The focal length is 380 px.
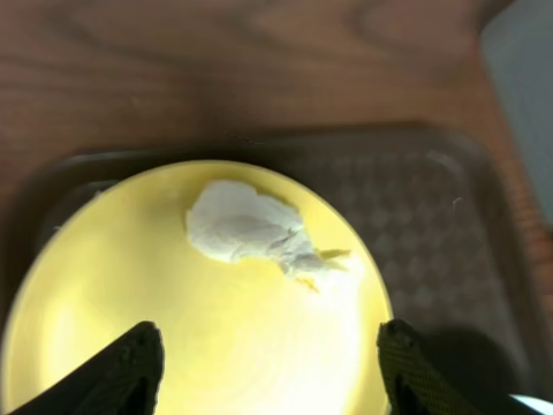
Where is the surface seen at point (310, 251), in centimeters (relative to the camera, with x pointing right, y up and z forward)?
(1.8, -2.4, 20.4)

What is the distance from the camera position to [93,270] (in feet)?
0.62

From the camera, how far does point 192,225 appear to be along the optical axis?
0.20 metres

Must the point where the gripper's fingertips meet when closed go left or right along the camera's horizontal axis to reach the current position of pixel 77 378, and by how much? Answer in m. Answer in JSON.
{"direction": "left", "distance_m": 0.031}

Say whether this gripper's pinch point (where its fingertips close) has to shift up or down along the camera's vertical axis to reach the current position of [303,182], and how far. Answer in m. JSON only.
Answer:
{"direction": "up", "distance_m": 0.049}

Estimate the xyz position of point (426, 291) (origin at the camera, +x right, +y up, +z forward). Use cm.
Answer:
(9.3, -5.2, 23.4)

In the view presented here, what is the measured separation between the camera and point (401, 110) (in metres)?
0.27

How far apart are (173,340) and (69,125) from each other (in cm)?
13.6

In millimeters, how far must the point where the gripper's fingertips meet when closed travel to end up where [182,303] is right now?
116

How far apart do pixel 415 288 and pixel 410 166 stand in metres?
0.08

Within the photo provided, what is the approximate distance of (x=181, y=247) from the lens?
20.5 centimetres

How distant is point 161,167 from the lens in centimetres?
19.9

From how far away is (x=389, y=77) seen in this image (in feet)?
0.90

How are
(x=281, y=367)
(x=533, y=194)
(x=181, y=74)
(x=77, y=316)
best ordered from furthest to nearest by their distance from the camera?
(x=533, y=194), (x=181, y=74), (x=281, y=367), (x=77, y=316)

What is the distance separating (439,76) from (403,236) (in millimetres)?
132

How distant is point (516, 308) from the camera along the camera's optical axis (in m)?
0.24

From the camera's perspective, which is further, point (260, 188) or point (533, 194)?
point (533, 194)

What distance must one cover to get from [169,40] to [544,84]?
253mm

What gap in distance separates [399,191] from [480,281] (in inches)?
3.08

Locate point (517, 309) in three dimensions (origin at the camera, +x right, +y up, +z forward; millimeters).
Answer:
(157, -66, 245)

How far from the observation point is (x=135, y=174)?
0.21m

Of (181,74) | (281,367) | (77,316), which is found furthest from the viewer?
(181,74)

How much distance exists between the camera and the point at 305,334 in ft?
0.69

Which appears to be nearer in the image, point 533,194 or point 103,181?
point 103,181

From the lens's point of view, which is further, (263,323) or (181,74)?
(181,74)

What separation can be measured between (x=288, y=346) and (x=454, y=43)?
0.857 feet

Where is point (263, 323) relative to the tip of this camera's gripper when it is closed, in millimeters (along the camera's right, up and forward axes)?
(-4, -30, 112)
